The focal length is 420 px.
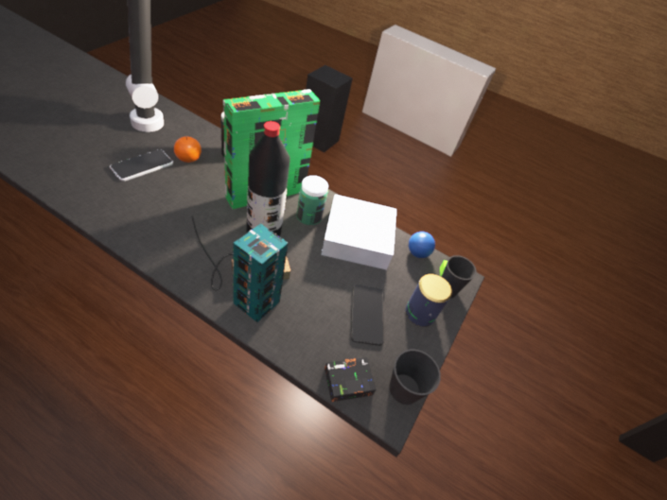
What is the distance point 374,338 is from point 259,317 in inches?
9.90

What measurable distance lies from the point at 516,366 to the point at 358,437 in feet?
2.842

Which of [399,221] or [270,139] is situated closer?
[270,139]

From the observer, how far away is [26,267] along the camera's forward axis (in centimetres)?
190.7

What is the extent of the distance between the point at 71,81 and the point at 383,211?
42.68 inches

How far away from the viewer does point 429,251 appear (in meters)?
1.072

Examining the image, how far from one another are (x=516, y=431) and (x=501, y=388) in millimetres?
186

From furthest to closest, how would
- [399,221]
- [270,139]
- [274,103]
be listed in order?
1. [399,221]
2. [274,103]
3. [270,139]

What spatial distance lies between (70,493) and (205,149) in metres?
1.199

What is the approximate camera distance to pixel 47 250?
1.985 meters

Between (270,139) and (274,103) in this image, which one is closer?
(270,139)

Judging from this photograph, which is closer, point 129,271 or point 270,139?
point 270,139

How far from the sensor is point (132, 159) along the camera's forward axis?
115.8cm

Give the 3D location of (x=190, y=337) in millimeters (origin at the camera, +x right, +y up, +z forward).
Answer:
(-609, -375, 1824)

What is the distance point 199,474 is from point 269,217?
105.1 centimetres

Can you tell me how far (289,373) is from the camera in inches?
33.32

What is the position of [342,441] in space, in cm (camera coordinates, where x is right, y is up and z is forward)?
(3.4, -74.6, 165.1)

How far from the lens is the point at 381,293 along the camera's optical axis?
3.301ft

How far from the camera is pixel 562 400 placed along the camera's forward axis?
193.3 cm

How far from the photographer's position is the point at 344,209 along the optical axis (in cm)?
109.9

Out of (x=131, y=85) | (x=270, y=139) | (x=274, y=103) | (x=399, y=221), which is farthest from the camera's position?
(x=399, y=221)

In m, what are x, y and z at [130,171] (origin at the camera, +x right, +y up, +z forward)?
(-0.537, 0.208, 1.125)

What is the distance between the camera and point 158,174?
114.9 centimetres
